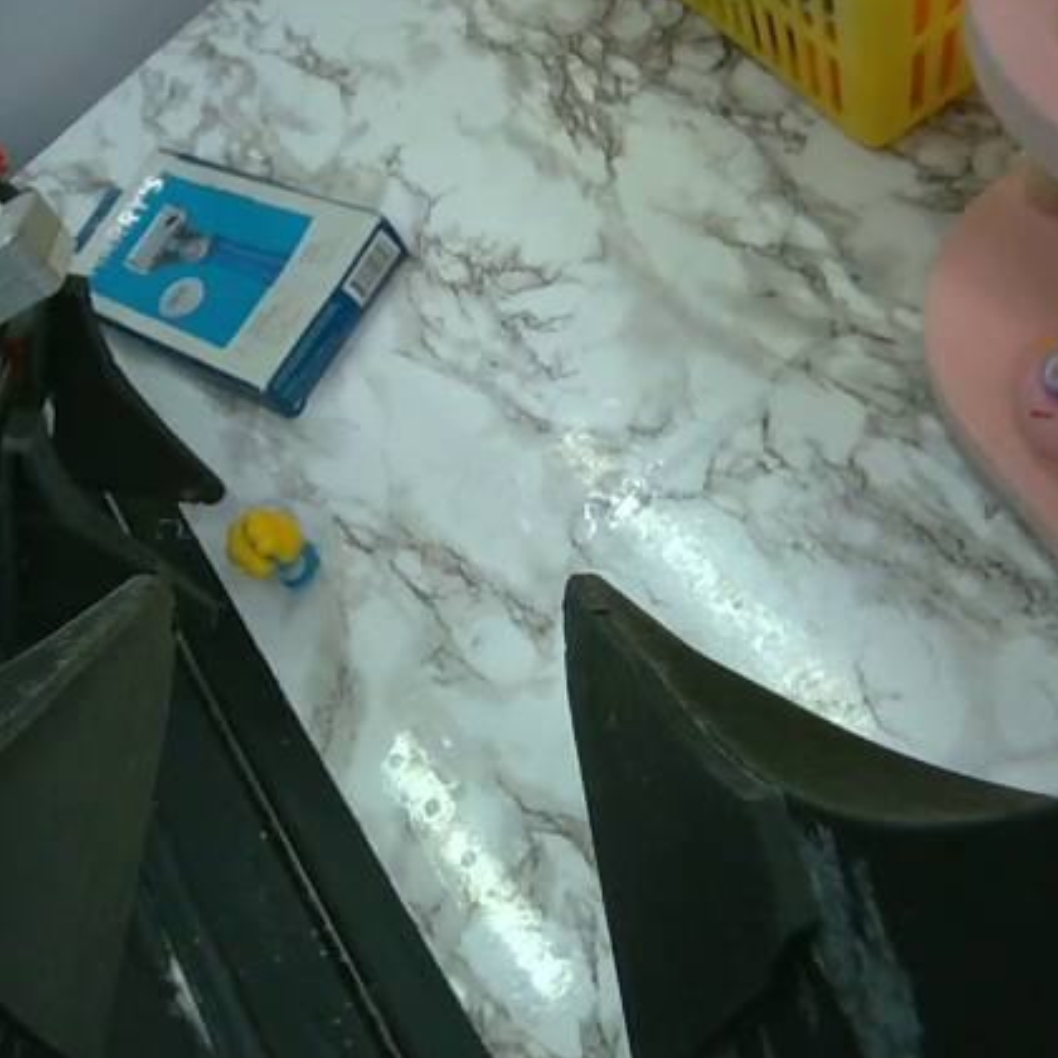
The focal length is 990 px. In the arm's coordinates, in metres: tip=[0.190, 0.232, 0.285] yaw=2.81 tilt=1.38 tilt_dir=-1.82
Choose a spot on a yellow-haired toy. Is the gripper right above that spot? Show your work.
Yellow-haired toy: pixel (268, 545)
Where the gripper would land: (665, 834)
Error right in the picture ≈ -0.148 m
Error up in the picture ≈ 0.123 m
Picture right, in the arm's axes = (cos(yaw), sin(yaw)) = (cos(2.81), sin(2.81)) = (-0.946, 0.326)
Picture up, in the arm's axes = (-sin(yaw), cos(yaw)) = (-0.326, -0.946)
Move = error right × picture right + error up × picture up = -0.148 × (-0.946, 0.326) + 0.123 × (-0.326, -0.946) = (0.100, -0.165) m
New position = tip + move = (0.190, 0.232) + (0.100, -0.165) = (0.290, 0.067) m
Distance to move = √(0.100² + (-0.165)²) = 0.193 m
Lined up (within 0.02 m)? 0.193 ≥ 0.02, so no
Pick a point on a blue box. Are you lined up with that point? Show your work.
Blue box: pixel (245, 275)
Where the gripper would land: (665, 834)
Error right in the picture ≈ -0.184 m
Error up in the picture ≈ 0.297 m
Picture right, in the arm's axes = (cos(yaw), sin(yaw)) = (cos(2.81), sin(2.81)) = (-0.946, 0.326)
Picture up, in the arm's axes = (-sin(yaw), cos(yaw)) = (-0.326, -0.946)
Move = error right × picture right + error up × picture up = -0.184 × (-0.946, 0.326) + 0.297 × (-0.326, -0.946) = (0.077, -0.341) m
New position = tip + move = (0.190, 0.232) + (0.077, -0.341) = (0.267, -0.109) m
Distance to move = √(0.077² + (-0.341)²) = 0.350 m
Lined up (within 0.02 m)? 0.350 ≥ 0.02, so no
